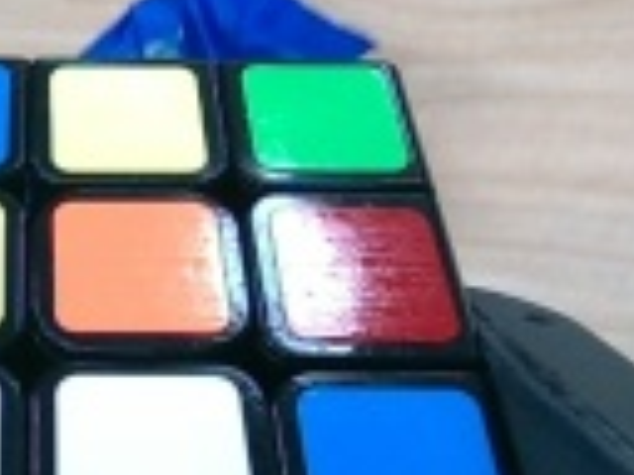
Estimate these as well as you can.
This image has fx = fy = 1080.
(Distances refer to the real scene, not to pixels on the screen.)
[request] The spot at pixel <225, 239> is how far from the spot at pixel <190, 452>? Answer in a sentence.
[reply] The straight-line distance between the spot at pixel <190, 452> and the spot at pixel <225, 239> is 2 cm.
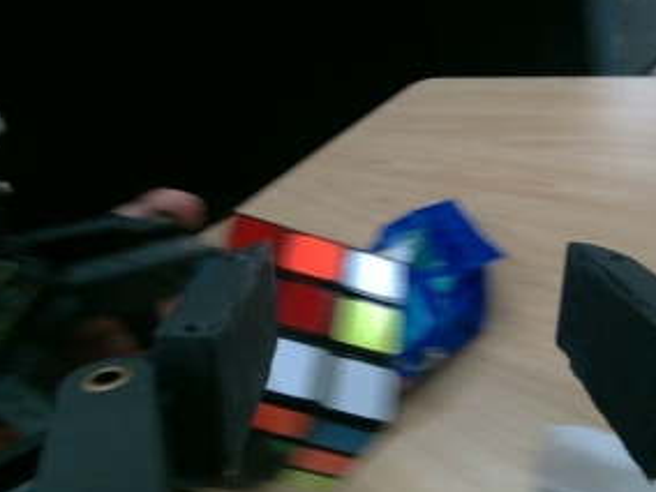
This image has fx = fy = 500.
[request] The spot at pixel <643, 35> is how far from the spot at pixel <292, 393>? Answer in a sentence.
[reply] The straight-line distance between the spot at pixel <292, 393> and the spot at pixel <643, 35> is 191 cm.
